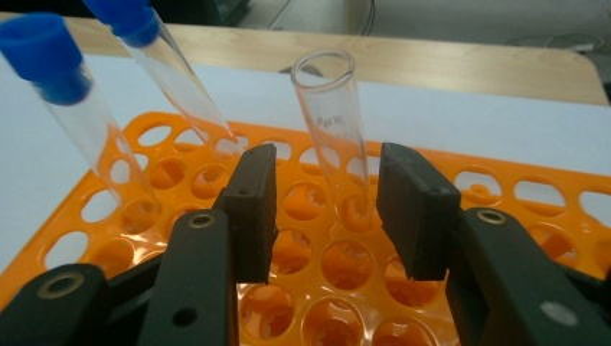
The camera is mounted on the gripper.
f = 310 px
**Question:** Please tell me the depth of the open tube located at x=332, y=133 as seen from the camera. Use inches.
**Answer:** 3.3 inches.

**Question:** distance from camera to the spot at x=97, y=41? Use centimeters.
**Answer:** 37.8 centimeters.

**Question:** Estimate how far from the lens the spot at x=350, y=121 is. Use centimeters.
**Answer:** 8.2 centimeters.

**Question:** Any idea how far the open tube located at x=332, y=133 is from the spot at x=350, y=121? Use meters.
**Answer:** 0.006 meters.

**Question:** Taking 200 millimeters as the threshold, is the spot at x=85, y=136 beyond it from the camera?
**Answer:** No.

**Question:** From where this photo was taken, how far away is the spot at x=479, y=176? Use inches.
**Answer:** 5.4 inches.

